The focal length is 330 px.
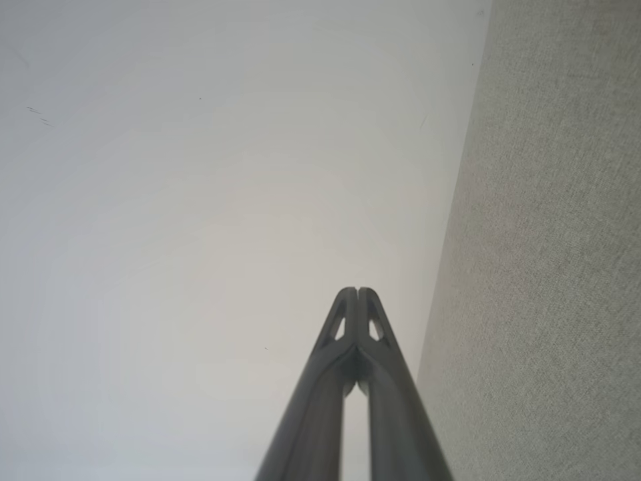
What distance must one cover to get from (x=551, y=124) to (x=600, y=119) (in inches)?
1.72

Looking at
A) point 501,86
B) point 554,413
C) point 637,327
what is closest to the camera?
point 637,327

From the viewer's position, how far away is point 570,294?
165 mm

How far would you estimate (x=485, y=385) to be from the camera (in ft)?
0.886

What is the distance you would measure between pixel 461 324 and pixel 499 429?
0.358 ft

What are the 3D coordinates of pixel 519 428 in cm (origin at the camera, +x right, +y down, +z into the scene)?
(13.8, 13.2, 21.5)

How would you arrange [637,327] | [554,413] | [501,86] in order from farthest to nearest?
1. [501,86]
2. [554,413]
3. [637,327]

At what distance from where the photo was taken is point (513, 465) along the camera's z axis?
0.724ft

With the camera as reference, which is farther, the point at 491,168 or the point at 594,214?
the point at 491,168

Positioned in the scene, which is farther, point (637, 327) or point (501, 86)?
point (501, 86)

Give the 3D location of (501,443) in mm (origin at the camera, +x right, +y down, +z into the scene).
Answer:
(139, 157, 238)

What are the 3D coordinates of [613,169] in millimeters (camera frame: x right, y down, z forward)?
(135, -33, 136)

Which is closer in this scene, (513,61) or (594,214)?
(594,214)

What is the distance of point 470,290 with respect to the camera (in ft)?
1.021

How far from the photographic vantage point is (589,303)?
0.497ft

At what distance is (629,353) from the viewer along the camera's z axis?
128 mm

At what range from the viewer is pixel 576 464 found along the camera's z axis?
0.523 feet

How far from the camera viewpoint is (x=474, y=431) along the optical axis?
0.955ft

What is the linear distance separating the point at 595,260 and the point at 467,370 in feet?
0.673

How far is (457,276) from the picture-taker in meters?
0.353

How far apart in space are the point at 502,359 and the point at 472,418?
0.318ft

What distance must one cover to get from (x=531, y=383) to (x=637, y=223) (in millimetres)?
126

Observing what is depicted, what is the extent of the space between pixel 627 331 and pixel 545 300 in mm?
58
